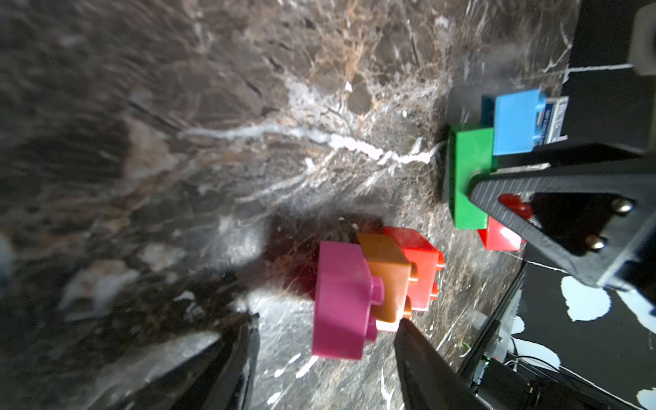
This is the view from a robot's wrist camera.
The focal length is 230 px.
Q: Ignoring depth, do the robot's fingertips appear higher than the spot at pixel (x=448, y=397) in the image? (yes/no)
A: Yes.
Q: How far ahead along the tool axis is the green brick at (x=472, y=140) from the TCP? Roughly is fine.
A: Looks like 8 centimeters.
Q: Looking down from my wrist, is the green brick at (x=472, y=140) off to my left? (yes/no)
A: no
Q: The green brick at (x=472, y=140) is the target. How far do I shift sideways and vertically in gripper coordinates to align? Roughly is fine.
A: The gripper should go 9 centimeters to the right and 5 centimeters up.
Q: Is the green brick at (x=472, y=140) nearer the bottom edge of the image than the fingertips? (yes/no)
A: No.
